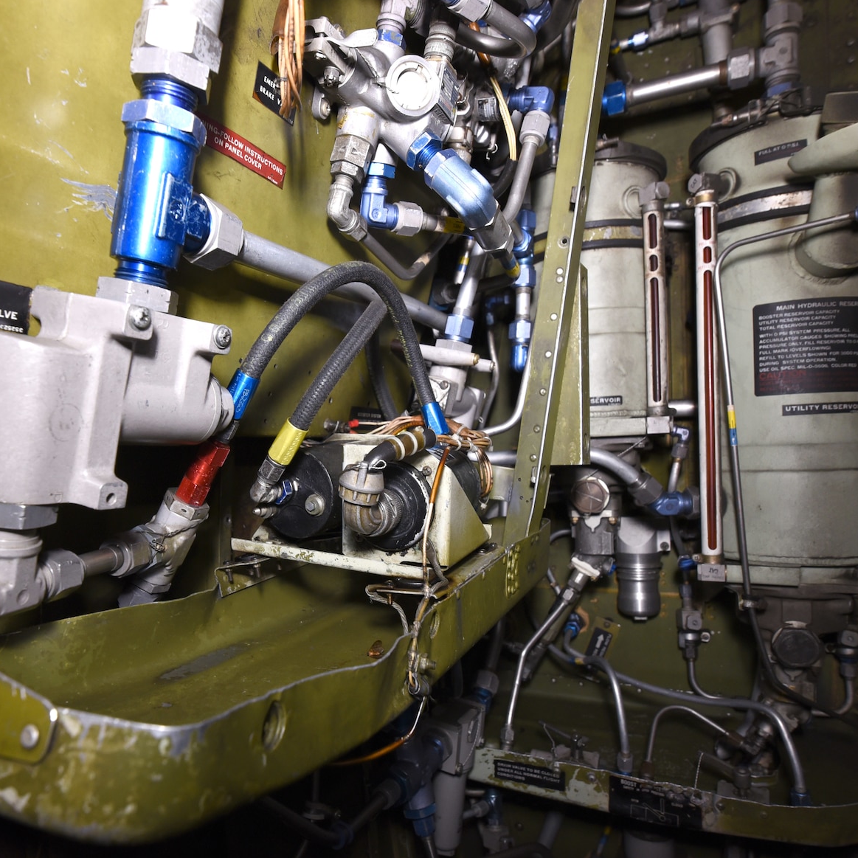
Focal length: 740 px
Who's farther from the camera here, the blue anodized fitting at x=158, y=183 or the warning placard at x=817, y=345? The warning placard
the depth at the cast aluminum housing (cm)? 33.8 centimeters
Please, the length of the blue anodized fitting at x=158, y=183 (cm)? 10.8 centimeters
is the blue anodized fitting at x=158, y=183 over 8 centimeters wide No
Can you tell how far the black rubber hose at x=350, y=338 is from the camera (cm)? 46.7 centimeters
